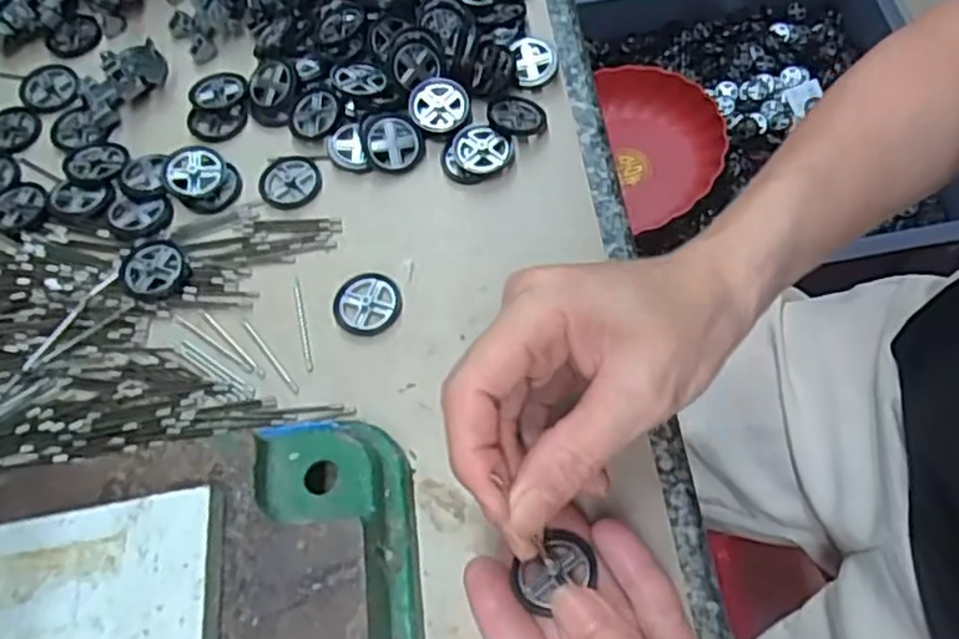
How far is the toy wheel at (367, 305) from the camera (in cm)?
32.4
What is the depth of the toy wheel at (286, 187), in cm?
35.4
